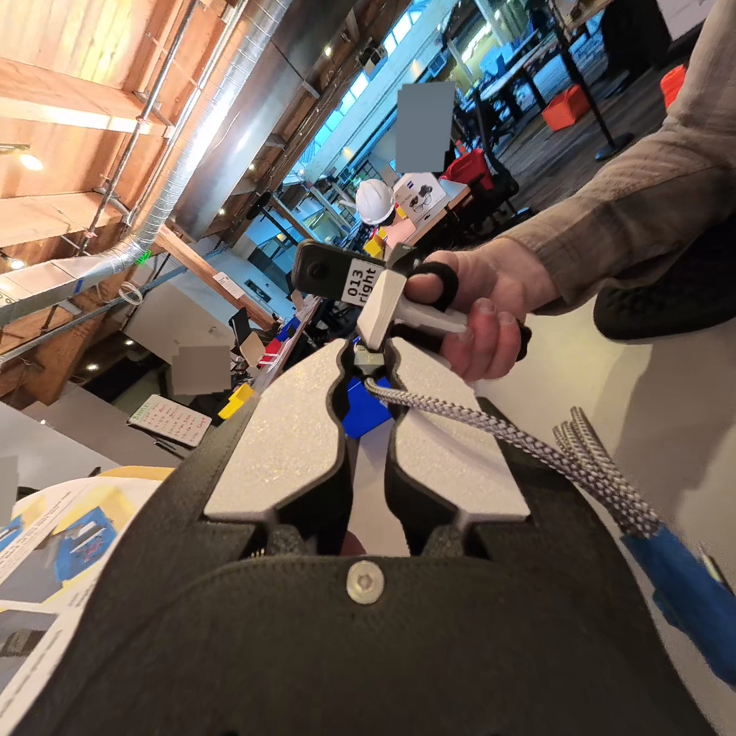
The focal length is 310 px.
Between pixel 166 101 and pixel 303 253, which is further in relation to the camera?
pixel 166 101

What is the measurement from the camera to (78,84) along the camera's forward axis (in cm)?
260.7

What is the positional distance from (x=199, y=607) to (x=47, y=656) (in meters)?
0.377

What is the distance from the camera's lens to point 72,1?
2219 millimetres

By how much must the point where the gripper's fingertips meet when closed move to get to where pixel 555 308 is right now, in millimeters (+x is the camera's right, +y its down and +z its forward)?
(175, -45, 146)

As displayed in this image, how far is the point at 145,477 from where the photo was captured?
405 millimetres

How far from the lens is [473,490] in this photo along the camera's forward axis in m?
0.067

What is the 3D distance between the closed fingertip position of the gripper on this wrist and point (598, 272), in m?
0.240

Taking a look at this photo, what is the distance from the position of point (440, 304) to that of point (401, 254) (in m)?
0.041

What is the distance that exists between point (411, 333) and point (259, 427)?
154 mm

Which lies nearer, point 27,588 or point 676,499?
point 676,499

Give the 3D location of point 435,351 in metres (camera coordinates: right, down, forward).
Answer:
(0.049, -0.012, 0.224)

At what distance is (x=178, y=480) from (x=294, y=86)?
4.669 m

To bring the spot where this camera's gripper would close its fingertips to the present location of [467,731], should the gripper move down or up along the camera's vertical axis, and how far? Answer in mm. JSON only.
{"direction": "down", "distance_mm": 53}

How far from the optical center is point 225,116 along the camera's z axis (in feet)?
10.302

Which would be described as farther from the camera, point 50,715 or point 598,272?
point 598,272

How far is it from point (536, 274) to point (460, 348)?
10.7 centimetres

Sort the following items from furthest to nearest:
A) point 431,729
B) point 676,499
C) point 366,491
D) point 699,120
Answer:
1. point 366,491
2. point 699,120
3. point 676,499
4. point 431,729

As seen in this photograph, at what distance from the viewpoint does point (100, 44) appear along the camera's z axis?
2595 mm

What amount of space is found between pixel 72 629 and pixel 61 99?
12.216 ft

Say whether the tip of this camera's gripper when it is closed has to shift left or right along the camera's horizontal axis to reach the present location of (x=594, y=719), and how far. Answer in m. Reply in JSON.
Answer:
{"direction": "right", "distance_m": 0.027}

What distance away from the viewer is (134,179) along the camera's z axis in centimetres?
379.0

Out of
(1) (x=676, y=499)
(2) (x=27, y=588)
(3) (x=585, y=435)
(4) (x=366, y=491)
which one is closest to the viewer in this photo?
(3) (x=585, y=435)

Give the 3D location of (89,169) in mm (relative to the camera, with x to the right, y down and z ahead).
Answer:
(-3133, -2236, 3474)

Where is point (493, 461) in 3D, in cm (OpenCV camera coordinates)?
(3.0, 2.2, 7.3)

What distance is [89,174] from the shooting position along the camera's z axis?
138.38 inches

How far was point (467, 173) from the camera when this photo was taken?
2.158 m
